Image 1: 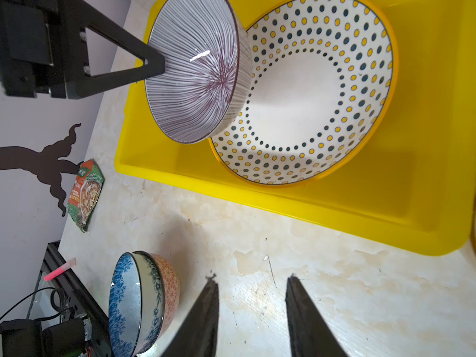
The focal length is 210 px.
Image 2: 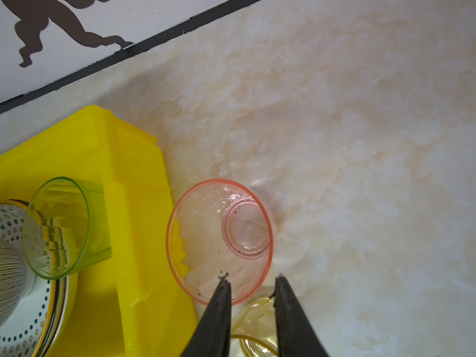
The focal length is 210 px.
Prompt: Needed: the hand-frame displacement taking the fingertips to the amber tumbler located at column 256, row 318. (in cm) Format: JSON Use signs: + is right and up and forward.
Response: {"right_cm": 0.7, "up_cm": -14.2, "forward_cm": 6.9}

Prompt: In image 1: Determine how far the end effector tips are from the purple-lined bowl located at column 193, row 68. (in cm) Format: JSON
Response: {"answer_cm": 19.9}

